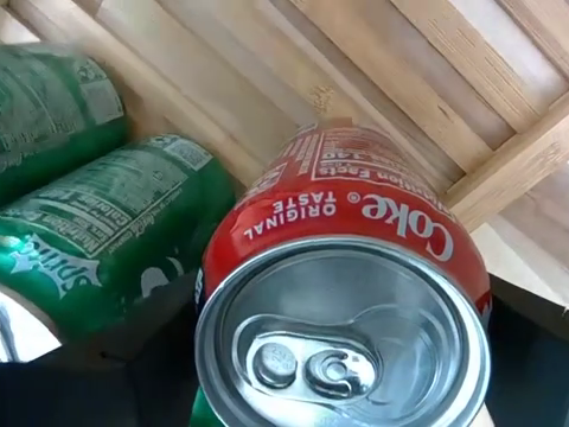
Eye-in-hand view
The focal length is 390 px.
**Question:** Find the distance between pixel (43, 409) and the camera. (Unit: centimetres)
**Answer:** 4.4 cm.

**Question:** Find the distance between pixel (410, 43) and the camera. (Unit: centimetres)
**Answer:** 15.7 cm.

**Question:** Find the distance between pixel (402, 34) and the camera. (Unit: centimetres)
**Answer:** 15.7 cm.

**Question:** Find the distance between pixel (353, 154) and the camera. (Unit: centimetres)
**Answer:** 8.8 cm.

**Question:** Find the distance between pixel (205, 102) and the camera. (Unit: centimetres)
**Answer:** 18.7 cm.

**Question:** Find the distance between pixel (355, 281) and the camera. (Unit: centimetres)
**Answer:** 6.5 cm.

